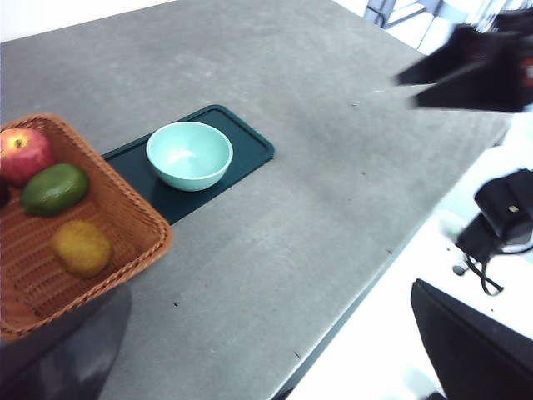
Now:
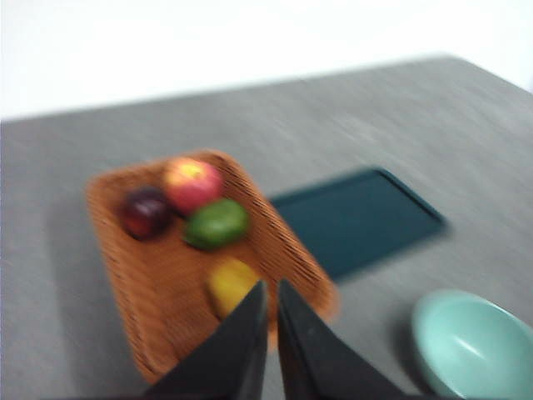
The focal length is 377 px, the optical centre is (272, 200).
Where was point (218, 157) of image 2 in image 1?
[44, 120]
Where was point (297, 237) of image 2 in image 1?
[141, 184]
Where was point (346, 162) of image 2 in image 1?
[185, 102]
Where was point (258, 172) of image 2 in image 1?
[95, 123]
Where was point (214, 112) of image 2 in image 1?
[37, 61]
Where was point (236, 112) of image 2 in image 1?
[63, 59]
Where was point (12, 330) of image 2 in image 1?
out of view
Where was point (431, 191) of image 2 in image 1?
[262, 120]
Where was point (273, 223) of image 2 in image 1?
[108, 178]
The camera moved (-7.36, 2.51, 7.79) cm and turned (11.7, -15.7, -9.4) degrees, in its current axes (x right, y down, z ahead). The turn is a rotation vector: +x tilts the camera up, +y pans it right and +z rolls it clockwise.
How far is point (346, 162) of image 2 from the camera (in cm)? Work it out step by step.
Same point in image 1: (185, 102)
Lens distortion: small
Corrected for the turn = (185, 102) rotated by (-11.7, 15.7, 9.4) degrees = (301, 178)
Disparity in x = 301 − 346 = -45 px
Pixels from centre = 301 − 272 = 29 px
Depth = (focal length × move right − pixels from centre × move ahead) / disparity = (377 × (-7.36) − 29 × 7.79) / (-45) = (-2774.72 − 225.91) / (-45) = -3000.63 / (-45) = 66.7 cm
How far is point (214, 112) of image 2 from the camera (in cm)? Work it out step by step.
Same point in image 1: (37, 61)
Lens distortion: small
Corrected for the turn = (37, 61) rotated by (-11.7, 15.7, 9.4) degrees = (186, 131)
Disparity in x = 186 − 214 = -28 px
Pixels from centre = 186 − 272 = -86 px
Depth = (focal length × move right − pixels from centre × move ahead) / disparity = (377 × (-7.36) − (-86) × 7.79) / (-28) = (-2774.72 − (-669.94)) / (-28) = -2104.78 / (-28) = 75.2 cm
